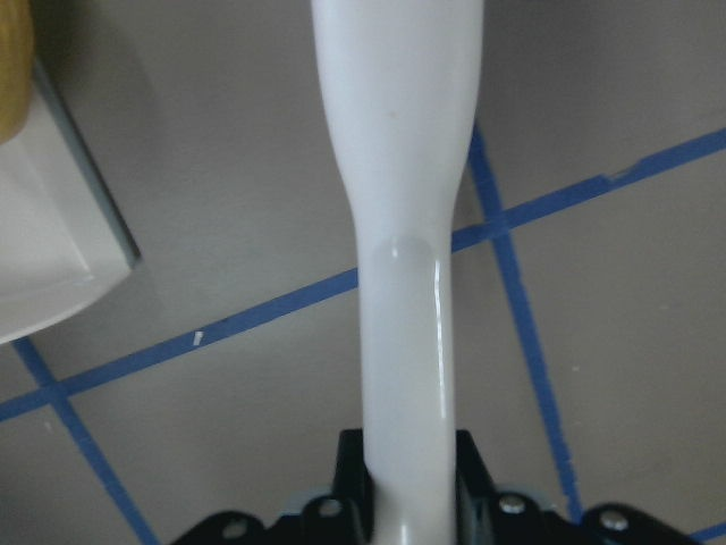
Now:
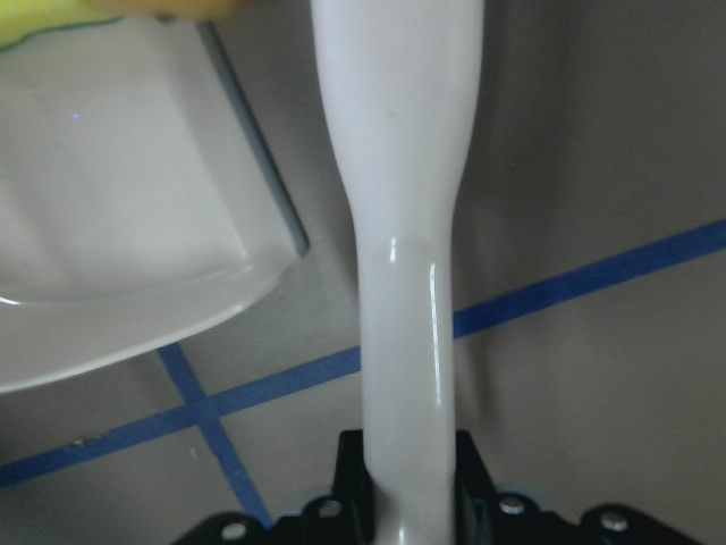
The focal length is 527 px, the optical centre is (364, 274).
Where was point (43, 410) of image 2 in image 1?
out of view
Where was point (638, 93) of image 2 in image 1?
hidden
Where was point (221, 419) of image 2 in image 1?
[70, 398]
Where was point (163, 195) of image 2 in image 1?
[12, 224]
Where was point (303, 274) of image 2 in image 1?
[128, 284]
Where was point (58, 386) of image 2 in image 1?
out of view
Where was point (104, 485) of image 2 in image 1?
out of view
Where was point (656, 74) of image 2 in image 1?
hidden
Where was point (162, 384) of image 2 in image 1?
[18, 371]
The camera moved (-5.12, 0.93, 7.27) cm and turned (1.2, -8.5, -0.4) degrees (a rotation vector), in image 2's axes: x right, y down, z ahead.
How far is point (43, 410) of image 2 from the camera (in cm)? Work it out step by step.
In image 1: out of view, so can't triangulate
Depth by eye ≈ 21.7 cm
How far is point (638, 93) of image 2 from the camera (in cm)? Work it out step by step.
In image 1: hidden, so can't triangulate
Depth by eye ≈ 16.2 cm
